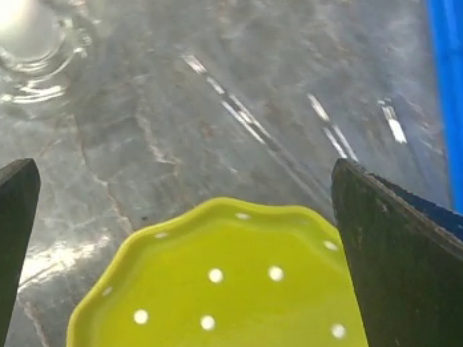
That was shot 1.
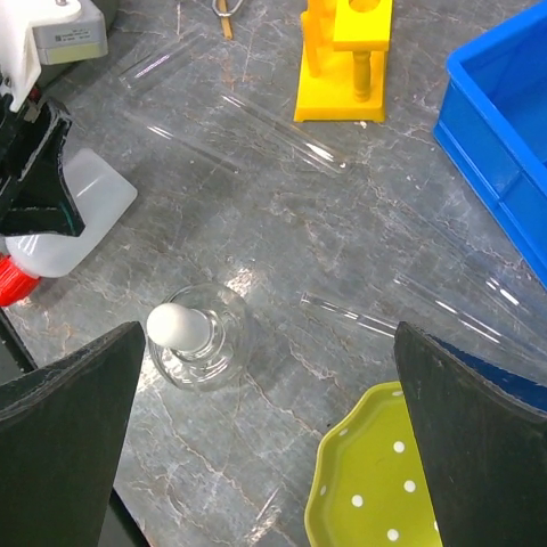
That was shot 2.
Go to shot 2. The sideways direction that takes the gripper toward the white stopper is left.
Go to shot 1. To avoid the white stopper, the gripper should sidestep right.
